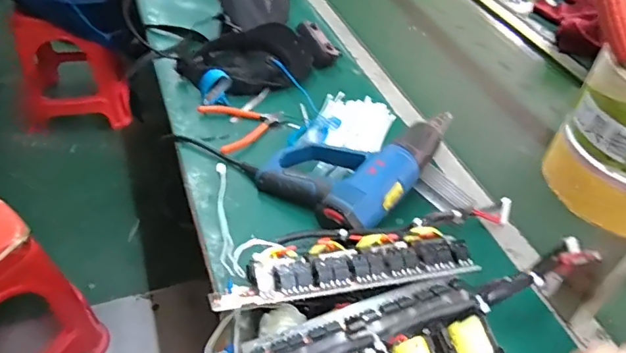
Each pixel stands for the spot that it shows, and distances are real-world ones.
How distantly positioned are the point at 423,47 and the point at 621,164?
82.3 cm

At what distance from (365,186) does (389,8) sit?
28.08 inches

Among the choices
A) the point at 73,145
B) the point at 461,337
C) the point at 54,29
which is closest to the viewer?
the point at 461,337

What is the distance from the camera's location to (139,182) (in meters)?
1.798

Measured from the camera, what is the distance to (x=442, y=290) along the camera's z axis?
21.29 inches

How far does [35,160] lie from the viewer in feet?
5.736

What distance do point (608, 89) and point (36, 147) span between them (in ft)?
6.062

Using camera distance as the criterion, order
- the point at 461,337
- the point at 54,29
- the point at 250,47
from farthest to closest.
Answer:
the point at 54,29
the point at 250,47
the point at 461,337

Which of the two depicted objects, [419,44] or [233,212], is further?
[419,44]

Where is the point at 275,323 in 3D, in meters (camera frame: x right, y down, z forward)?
(-0.041, 0.158, 0.541)

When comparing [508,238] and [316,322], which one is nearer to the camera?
[316,322]

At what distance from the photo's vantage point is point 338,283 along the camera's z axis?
52.1 centimetres

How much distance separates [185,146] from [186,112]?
0.344 ft

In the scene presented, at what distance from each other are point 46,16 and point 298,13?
1.020 m

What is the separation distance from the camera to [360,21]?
119.5 centimetres

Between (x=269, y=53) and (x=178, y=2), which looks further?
(x=178, y=2)

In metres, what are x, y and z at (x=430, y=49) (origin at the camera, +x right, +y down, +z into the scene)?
(0.268, -0.289, 1.142)

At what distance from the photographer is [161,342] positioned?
1406 millimetres

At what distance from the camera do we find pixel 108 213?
66.50 inches

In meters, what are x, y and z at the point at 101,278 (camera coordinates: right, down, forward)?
(-0.624, 0.302, 1.477)

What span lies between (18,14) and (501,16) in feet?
4.751

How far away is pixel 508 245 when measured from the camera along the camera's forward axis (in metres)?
0.718

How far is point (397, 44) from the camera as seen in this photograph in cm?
115.3
